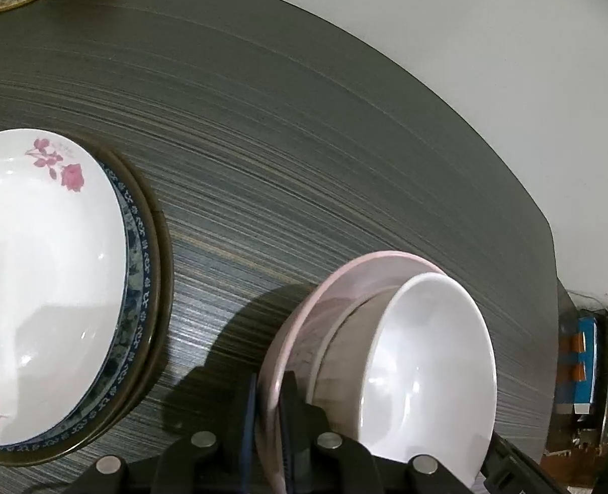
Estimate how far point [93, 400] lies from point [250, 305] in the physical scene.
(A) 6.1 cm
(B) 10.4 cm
(B)
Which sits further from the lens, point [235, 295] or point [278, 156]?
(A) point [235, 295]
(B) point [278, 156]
(B)
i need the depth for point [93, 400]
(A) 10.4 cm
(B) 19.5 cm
(A)
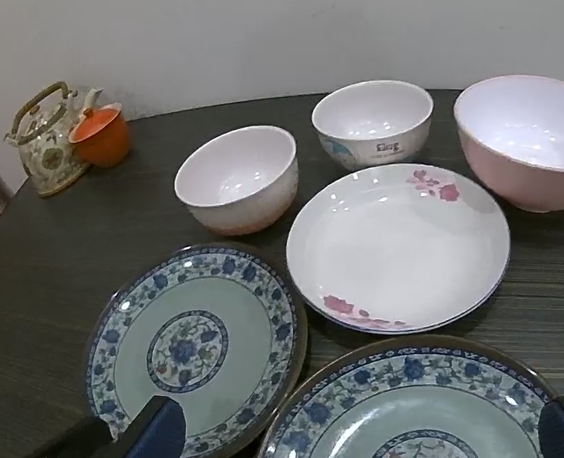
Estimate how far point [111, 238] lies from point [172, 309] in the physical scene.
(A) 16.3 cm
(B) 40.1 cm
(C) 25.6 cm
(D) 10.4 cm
(A)
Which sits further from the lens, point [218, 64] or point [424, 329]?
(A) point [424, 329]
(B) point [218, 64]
(B)
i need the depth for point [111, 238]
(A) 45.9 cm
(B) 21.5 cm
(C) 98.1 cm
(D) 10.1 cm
(A)
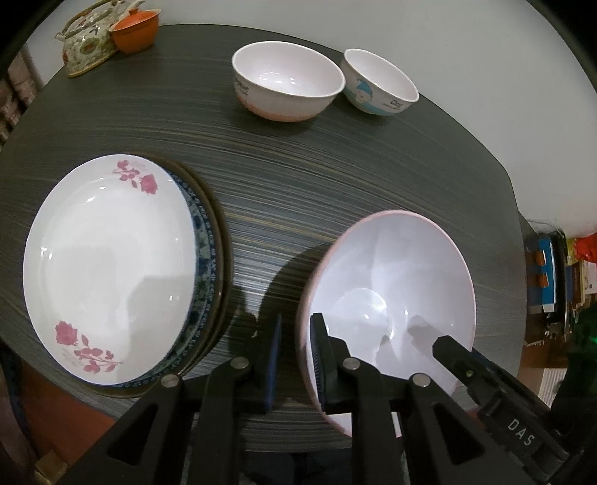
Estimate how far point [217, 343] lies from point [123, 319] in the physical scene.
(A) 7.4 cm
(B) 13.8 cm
(A)
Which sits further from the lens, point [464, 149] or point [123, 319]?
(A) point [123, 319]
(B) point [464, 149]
(B)
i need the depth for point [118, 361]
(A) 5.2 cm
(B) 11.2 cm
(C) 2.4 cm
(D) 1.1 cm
(B)
